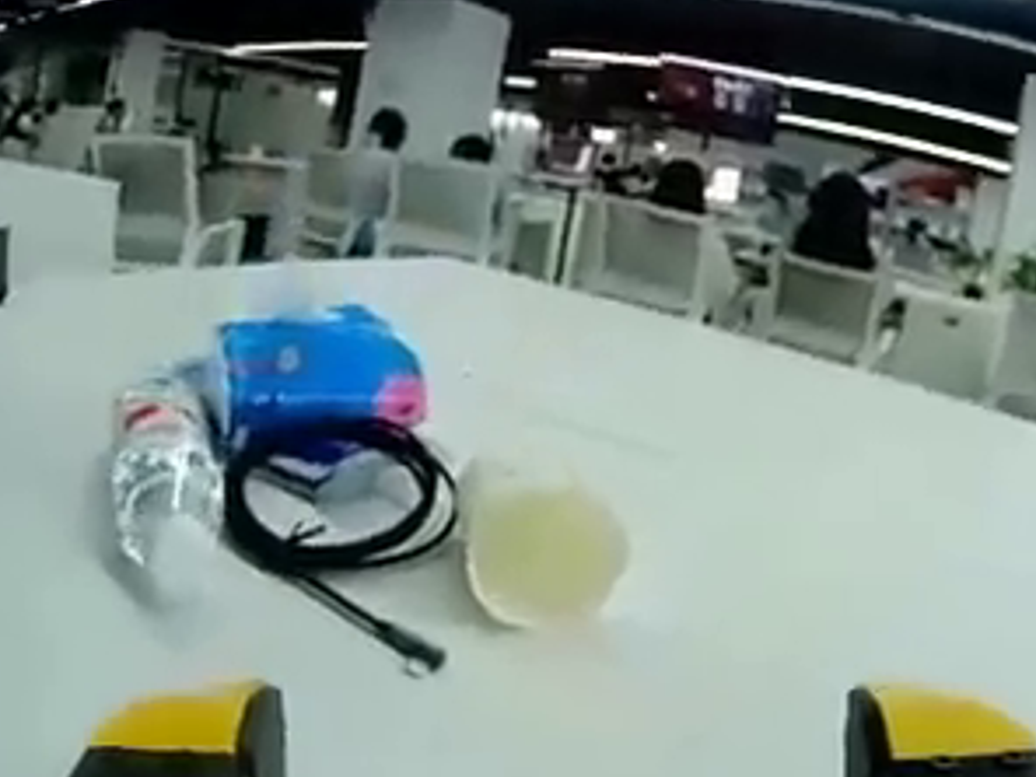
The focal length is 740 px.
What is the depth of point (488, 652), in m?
0.311
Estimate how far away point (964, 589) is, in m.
0.427
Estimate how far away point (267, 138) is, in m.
4.811
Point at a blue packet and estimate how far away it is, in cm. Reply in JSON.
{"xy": [316, 372], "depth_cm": 45.8}
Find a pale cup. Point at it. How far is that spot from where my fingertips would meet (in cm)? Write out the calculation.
Where the fingertips would meet: pixel (602, 669), depth ≈ 12.8 cm
Pale cup: pixel (544, 551), depth ≈ 32.8 cm
Forward = object depth − fingertip depth = 32.8 − 12.8 = 20.0 cm
Right of the fingertips ≈ -1.0 cm
Down from the fingertips ≈ 2.8 cm
Straight-line distance = √(forward² + right² + down²) = √(20.0² + (-1.0)² + 2.8²) = 20.2 cm
